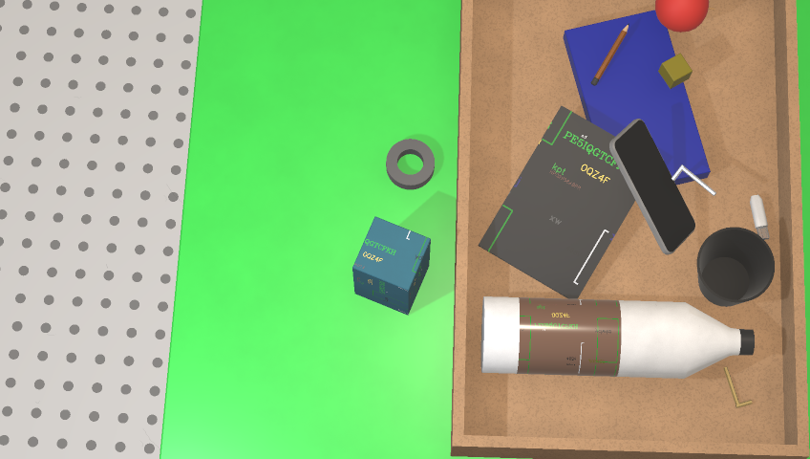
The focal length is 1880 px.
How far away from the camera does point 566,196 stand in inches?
87.42

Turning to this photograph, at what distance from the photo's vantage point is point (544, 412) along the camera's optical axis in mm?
2186

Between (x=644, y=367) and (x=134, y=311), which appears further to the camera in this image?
(x=134, y=311)

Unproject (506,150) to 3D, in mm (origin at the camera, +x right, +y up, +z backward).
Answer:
(123, 95, -2272)

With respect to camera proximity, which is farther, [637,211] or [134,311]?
[134,311]

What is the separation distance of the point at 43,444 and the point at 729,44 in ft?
4.042

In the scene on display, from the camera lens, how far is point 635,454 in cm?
212.4

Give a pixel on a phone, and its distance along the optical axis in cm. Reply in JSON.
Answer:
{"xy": [652, 185], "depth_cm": 219.1}

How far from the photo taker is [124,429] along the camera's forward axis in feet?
9.415

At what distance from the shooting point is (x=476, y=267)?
7.326 feet

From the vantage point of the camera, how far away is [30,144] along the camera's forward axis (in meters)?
2.993

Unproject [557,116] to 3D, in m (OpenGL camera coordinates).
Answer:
(0.181, 0.135, -2.233)

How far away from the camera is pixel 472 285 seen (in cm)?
222.7

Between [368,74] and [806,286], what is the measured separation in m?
0.587

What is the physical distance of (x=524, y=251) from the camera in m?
2.214

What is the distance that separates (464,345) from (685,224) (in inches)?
12.19

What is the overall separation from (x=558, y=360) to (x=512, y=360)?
5.2 cm

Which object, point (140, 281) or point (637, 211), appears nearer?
point (637, 211)

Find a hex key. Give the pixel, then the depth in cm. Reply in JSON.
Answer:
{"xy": [692, 177], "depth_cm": 220.5}
